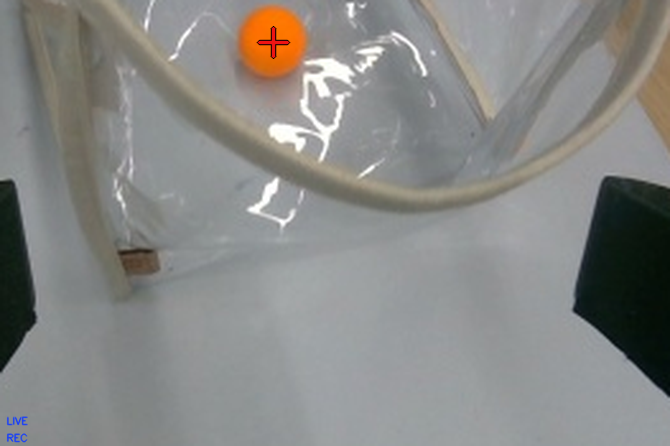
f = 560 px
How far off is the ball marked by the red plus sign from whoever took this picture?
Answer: 32.3cm
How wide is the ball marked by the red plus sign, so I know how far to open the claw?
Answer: 4.1cm
